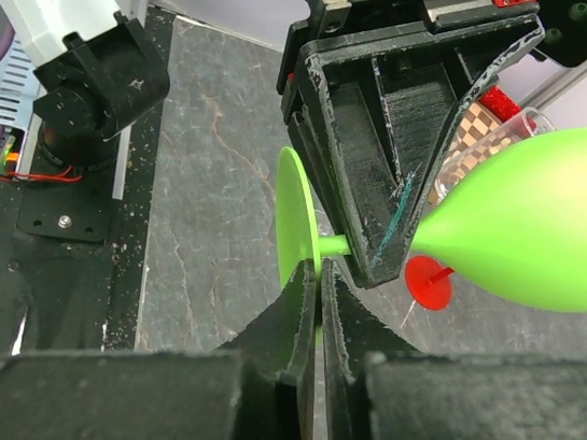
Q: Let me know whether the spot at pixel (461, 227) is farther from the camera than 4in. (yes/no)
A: yes
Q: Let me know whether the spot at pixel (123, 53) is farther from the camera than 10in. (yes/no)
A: yes
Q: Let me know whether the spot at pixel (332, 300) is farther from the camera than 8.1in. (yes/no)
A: no
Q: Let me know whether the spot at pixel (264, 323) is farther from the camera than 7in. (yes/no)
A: no
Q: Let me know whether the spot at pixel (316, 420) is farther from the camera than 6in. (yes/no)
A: no
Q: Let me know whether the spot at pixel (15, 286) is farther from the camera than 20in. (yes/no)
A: no
